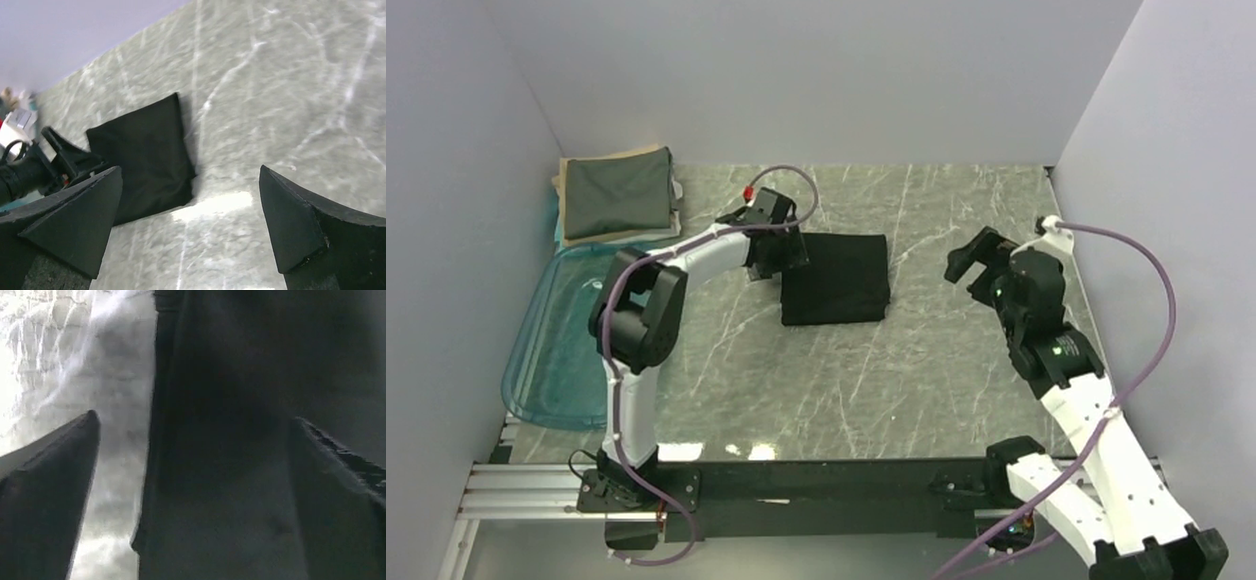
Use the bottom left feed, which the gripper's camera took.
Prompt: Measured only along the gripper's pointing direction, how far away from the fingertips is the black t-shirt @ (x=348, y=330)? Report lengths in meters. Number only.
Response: 0.040

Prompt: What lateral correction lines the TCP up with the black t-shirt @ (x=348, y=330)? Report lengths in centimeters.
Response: right by 6.2

